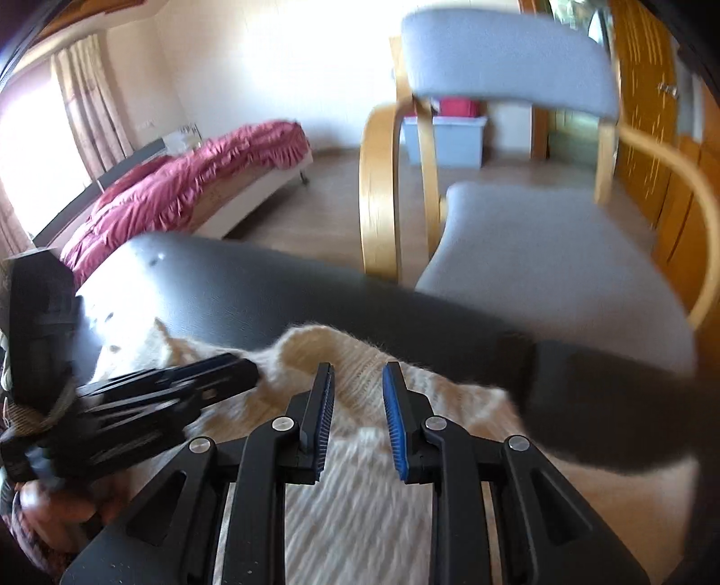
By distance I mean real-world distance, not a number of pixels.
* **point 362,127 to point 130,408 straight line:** 251 cm
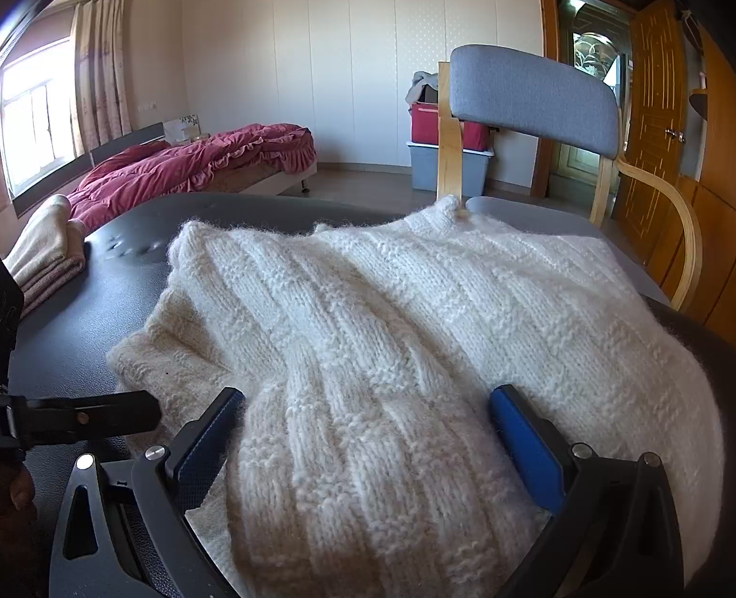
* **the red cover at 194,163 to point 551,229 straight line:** 130 cm
